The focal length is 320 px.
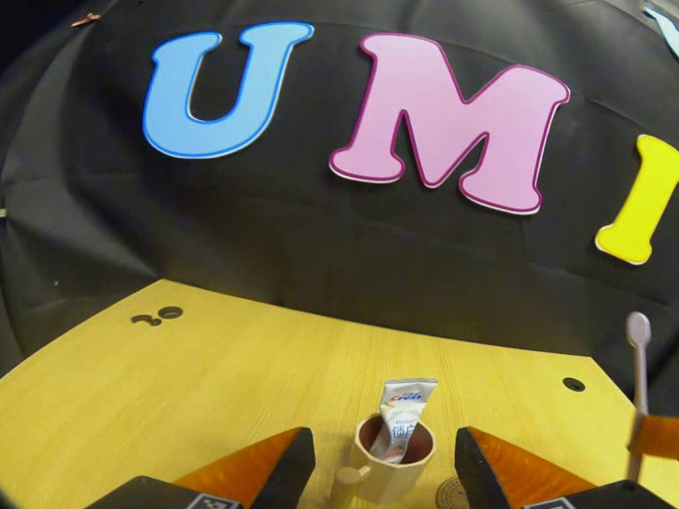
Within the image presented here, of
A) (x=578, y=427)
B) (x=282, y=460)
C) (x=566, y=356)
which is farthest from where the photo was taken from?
(x=566, y=356)

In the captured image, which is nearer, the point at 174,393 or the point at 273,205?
the point at 174,393

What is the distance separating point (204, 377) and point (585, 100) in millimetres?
801

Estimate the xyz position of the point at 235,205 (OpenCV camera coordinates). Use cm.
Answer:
(-19.8, -10.8, 57.7)

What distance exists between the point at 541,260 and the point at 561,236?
65 millimetres

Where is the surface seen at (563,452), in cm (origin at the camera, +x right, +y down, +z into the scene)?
(31.4, 31.8, 28.4)

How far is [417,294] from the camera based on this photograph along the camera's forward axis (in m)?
0.585

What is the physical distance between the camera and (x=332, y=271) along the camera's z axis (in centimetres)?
60.1

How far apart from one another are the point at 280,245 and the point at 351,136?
261mm

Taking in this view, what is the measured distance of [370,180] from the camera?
51.3 centimetres

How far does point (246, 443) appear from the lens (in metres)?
0.300

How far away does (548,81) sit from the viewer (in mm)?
382

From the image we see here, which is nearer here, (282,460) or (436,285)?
(282,460)

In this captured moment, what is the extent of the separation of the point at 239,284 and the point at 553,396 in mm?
679

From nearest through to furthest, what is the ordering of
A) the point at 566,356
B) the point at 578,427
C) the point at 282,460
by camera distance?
the point at 282,460 < the point at 578,427 < the point at 566,356

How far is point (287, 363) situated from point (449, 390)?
26.7 cm

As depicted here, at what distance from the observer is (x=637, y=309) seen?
0.475 m

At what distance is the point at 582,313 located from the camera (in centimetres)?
52.0

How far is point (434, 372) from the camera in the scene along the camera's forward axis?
0.490 meters

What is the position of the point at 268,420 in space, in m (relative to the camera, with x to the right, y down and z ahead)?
(-0.099, 0.231, 0.345)

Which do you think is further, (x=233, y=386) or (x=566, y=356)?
(x=566, y=356)

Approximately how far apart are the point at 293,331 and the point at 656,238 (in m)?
0.784

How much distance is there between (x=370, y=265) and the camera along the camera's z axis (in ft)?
1.905
